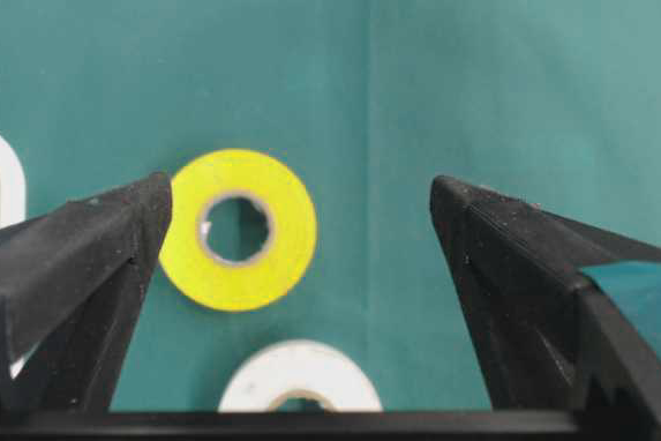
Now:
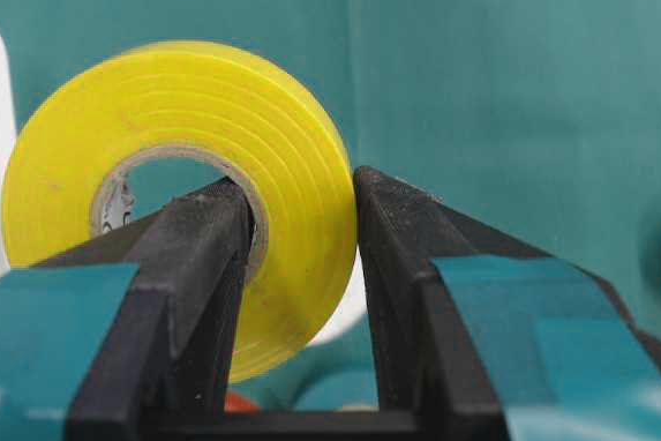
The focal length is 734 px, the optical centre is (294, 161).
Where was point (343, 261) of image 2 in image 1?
moved
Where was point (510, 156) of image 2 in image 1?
hidden
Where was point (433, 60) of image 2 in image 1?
hidden
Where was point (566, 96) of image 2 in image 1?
hidden
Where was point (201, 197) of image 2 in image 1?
on the gripper
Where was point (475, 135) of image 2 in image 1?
hidden
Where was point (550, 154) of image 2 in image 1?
hidden
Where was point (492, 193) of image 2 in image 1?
hidden
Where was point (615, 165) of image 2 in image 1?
hidden
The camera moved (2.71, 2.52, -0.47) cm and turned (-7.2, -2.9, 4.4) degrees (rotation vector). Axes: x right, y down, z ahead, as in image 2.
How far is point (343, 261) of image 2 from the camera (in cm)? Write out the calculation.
Match in image 1: it moved, so can't triangulate
Depth by eye ≈ 14.3 cm
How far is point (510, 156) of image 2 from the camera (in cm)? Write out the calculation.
Match in image 1: hidden, so can't triangulate
Depth by eye ≈ 36.7 cm
